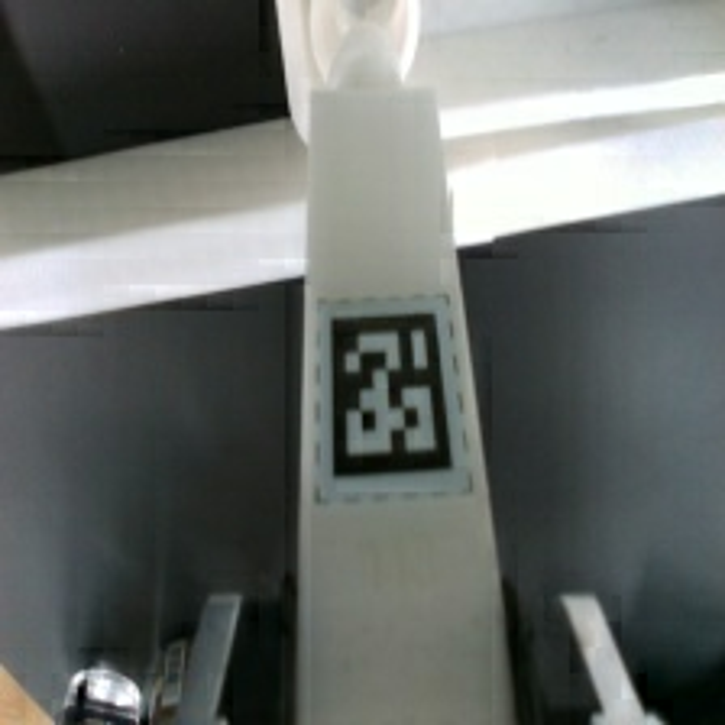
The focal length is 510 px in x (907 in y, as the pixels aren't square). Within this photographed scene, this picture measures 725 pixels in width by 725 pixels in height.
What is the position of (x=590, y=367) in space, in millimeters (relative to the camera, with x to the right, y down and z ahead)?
(119, 3, 274)

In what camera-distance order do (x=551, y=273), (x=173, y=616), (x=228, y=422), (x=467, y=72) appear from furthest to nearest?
(x=173, y=616) → (x=228, y=422) → (x=551, y=273) → (x=467, y=72)

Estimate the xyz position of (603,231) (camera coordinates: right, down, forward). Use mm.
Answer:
(107, -32, 232)

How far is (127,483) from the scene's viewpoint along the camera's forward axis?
0.311m

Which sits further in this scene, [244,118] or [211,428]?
[211,428]

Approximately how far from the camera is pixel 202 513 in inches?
12.91

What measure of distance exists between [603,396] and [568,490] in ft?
0.176

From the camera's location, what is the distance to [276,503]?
0.325 meters

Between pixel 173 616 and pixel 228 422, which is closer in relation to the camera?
pixel 228 422

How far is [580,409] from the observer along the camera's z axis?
0.950ft

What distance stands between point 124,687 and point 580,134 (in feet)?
1.429

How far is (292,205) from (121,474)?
0.186 meters

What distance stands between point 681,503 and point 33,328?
1.257 ft

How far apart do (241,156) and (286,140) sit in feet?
0.058

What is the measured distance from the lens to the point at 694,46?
0.542 ft

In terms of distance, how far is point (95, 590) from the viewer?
368mm

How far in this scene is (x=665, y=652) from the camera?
0.440 m

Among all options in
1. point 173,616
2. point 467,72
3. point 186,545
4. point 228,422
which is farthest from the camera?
point 173,616

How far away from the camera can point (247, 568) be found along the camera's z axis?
36.1 cm

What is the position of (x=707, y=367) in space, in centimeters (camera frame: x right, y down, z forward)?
(18.4, 0.3, 27.7)

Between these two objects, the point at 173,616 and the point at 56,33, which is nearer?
the point at 56,33

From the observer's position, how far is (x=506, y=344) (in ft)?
0.865

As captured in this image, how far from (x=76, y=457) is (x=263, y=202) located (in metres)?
0.185
